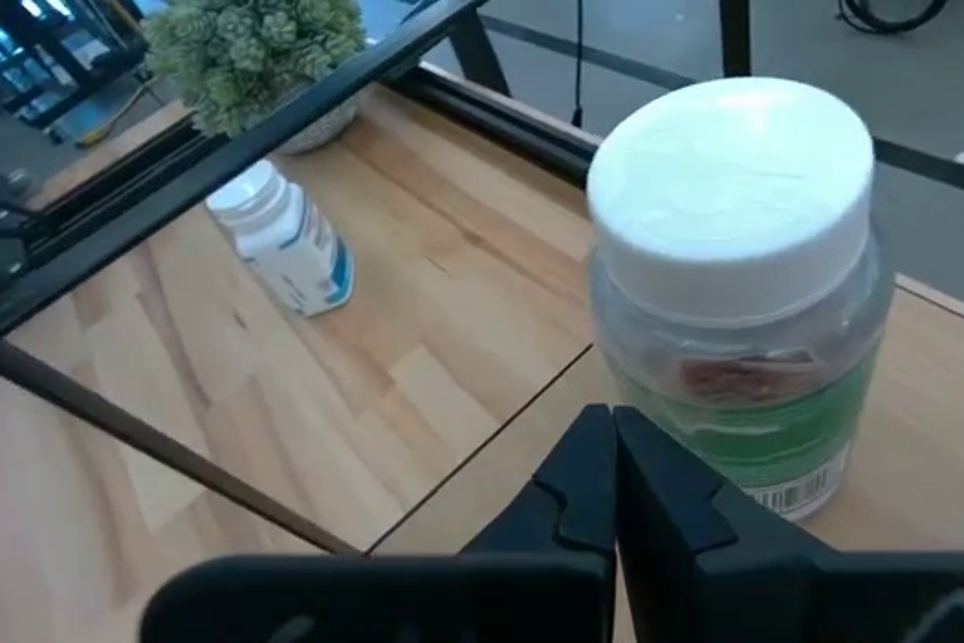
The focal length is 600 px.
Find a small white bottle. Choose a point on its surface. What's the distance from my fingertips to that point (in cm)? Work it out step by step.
Where the fingertips would meet: pixel (617, 426), depth ≈ 10.9 cm
Small white bottle: pixel (290, 246), depth ≈ 31.8 cm
Ahead = object depth − fingertip depth = 31.8 − 10.9 = 20.9 cm
Right of the fingertips ≈ -15.5 cm
Down from the fingertips ≈ -6.1 cm
Distance = √(ahead² + right² + down²) = √(20.9² + (-15.5)² + (-6.1)²) = 26.7 cm
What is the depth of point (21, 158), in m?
2.928
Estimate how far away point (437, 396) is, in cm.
29.6
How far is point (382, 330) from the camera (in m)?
0.334
